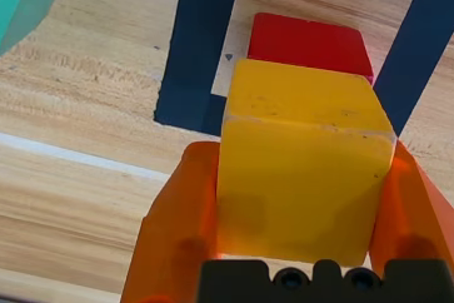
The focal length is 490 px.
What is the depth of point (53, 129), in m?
0.213
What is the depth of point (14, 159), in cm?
22.3
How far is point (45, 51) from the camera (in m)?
0.193
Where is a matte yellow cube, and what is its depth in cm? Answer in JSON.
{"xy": [309, 139], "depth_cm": 11.6}
